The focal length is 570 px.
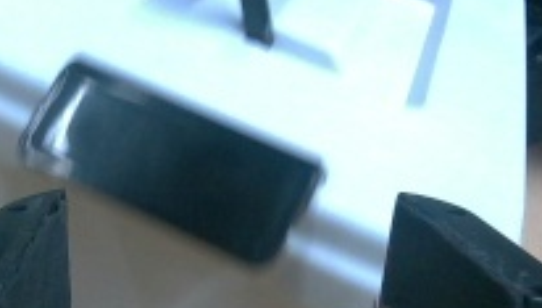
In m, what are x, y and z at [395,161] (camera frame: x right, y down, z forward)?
(0.033, 0.003, 0.163)

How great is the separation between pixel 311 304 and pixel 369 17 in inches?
4.96

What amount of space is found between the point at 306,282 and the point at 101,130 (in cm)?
6.5

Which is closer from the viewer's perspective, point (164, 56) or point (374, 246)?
point (374, 246)

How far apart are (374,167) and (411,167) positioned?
0.042 ft

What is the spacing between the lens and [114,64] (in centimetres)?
15.6

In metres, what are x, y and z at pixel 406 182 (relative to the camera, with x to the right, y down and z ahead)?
(0.034, 0.008, 0.153)

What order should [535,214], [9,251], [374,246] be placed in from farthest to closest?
[535,214] → [374,246] → [9,251]

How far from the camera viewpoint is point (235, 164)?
5.34 inches

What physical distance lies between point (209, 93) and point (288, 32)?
2.12 inches

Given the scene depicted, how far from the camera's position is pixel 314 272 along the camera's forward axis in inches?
5.68

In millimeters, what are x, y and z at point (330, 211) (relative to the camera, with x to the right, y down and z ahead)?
(13, 14, 136)

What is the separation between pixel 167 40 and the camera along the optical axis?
0.175 metres

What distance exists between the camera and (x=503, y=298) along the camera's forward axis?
77mm

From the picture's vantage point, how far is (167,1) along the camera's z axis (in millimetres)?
194

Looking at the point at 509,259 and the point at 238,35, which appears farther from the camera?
the point at 238,35

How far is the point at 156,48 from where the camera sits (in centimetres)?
17.0

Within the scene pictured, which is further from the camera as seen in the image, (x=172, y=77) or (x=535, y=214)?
(x=535, y=214)

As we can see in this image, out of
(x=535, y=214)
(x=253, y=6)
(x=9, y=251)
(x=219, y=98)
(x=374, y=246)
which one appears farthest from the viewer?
(x=535, y=214)

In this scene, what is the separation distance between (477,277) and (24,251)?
0.063 m

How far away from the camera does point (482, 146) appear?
186mm

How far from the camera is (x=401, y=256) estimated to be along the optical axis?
0.331 feet
